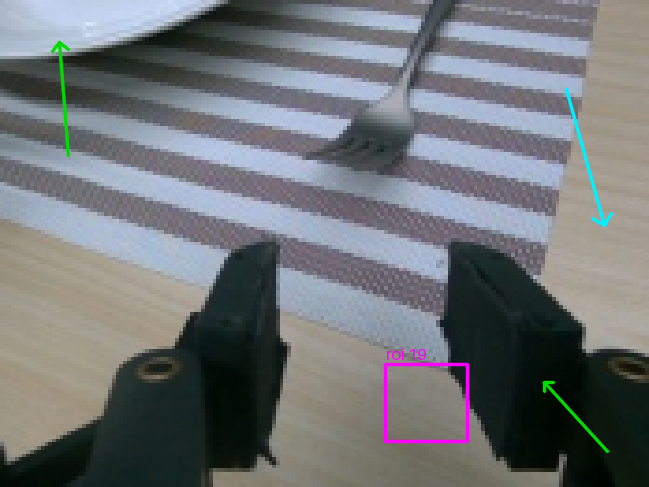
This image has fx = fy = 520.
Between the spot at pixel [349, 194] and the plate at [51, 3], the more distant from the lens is the plate at [51, 3].
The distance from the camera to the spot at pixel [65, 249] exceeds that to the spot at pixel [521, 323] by 11.0 cm.
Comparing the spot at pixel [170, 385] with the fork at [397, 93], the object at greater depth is the fork at [397, 93].
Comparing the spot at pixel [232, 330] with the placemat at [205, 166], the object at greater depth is the placemat at [205, 166].
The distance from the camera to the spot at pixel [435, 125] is 19.3 cm.
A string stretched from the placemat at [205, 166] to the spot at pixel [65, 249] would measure 5.8 cm.
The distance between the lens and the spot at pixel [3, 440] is 14.7 cm.
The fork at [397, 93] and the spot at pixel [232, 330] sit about 15.2 cm from each other.
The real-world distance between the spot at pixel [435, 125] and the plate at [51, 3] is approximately 20.4 cm.
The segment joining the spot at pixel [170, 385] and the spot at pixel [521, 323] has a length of 4.8 cm.
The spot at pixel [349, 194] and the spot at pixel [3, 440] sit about 13.0 cm from each other.
